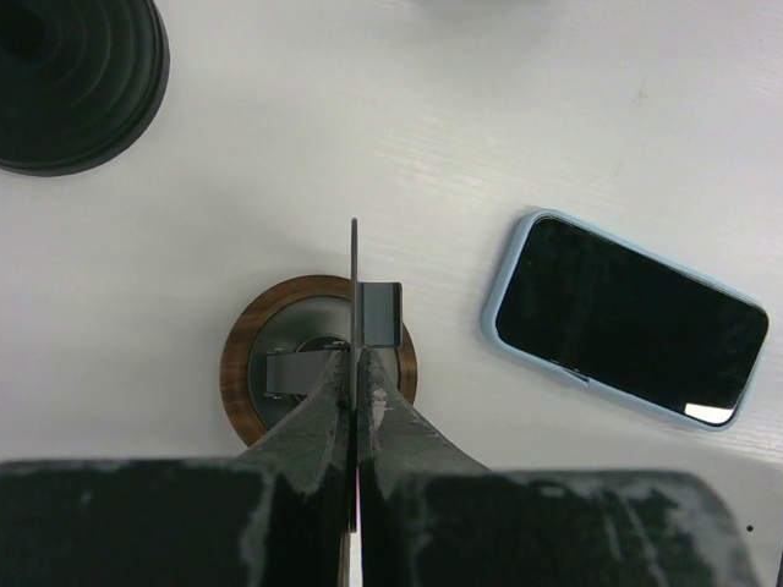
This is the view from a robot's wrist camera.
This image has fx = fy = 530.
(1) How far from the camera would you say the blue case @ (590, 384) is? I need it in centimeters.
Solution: Approximately 27.1cm.
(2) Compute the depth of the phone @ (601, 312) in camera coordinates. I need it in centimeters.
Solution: Approximately 27.0cm.
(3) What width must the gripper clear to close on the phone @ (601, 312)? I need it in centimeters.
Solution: Approximately 7.5cm.
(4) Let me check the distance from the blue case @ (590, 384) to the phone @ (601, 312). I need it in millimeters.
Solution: Approximately 38mm.
